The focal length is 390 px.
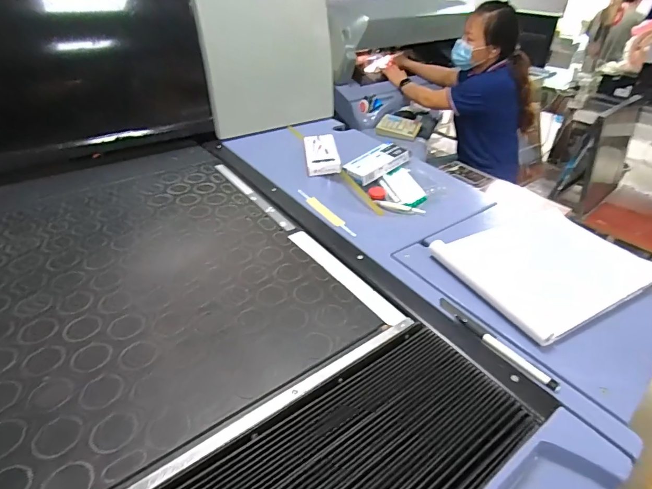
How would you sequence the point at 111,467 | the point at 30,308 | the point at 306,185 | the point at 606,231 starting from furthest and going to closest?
the point at 606,231, the point at 306,185, the point at 30,308, the point at 111,467

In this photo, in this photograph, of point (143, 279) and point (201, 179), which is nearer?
point (143, 279)

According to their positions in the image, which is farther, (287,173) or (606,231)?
(606,231)

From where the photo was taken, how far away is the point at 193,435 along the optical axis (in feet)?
1.284

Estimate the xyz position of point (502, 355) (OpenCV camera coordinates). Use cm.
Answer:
(21.3, 13.4, 45.6)

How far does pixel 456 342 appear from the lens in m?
0.477

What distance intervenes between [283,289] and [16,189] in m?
0.598

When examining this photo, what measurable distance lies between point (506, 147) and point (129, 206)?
144.4cm

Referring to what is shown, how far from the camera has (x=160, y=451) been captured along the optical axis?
378 mm

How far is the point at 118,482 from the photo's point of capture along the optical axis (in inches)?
13.94

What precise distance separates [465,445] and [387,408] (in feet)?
0.280

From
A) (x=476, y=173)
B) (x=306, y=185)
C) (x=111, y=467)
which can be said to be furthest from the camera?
(x=476, y=173)

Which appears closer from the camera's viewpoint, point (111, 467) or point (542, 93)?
point (111, 467)

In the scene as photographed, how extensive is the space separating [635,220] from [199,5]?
81.77 inches

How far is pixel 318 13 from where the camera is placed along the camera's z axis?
3.345ft

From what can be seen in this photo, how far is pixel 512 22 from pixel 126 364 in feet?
5.192

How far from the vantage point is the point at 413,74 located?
190.0 cm

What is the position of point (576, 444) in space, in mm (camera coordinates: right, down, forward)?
(252, 201, 379)

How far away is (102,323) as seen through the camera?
50.7 centimetres

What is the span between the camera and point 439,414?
41.6 cm

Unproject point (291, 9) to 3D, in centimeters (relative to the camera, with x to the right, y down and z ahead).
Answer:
(-8.5, -59.7, 98.5)

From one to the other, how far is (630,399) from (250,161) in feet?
2.661

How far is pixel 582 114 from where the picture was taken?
7.205ft
